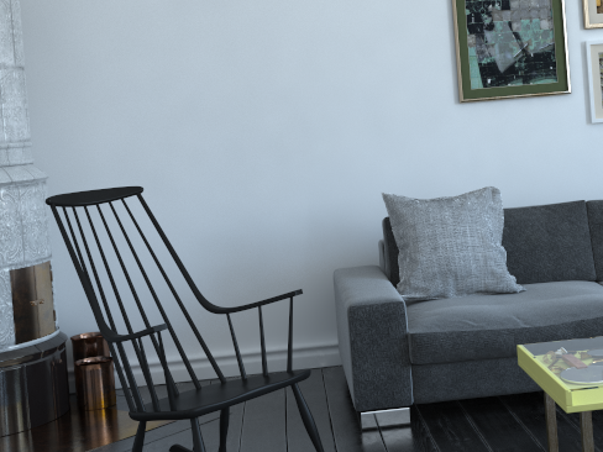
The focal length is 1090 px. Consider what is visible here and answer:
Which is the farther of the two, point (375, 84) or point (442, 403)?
point (375, 84)

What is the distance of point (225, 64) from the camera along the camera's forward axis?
17.0 feet

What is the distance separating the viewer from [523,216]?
490 centimetres

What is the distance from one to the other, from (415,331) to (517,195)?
1403 mm

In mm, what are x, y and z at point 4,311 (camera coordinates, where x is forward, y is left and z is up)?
(4651, 1204, -342)

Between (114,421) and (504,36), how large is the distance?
2510 millimetres

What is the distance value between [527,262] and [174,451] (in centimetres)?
181

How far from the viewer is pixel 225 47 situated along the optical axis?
518 cm

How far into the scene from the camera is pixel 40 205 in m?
4.81

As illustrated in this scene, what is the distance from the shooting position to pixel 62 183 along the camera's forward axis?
5.22 metres

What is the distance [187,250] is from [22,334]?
0.88 m

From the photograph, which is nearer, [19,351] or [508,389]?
[508,389]

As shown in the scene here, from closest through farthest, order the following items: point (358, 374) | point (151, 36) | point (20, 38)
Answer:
1. point (358, 374)
2. point (20, 38)
3. point (151, 36)

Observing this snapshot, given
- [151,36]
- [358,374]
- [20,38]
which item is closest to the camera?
[358,374]

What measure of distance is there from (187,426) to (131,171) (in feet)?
4.32

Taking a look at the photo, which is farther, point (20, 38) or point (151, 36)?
point (151, 36)

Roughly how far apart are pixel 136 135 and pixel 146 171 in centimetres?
17

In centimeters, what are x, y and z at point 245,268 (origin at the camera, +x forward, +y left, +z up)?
(527, 26, -20)

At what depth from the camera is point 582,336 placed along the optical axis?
4.13 metres

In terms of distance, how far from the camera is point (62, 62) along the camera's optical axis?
16.9 feet

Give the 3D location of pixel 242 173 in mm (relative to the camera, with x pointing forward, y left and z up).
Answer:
(5233, 276, 253)

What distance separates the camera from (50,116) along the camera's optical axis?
5.19 meters

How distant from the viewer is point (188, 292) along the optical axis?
5281 millimetres
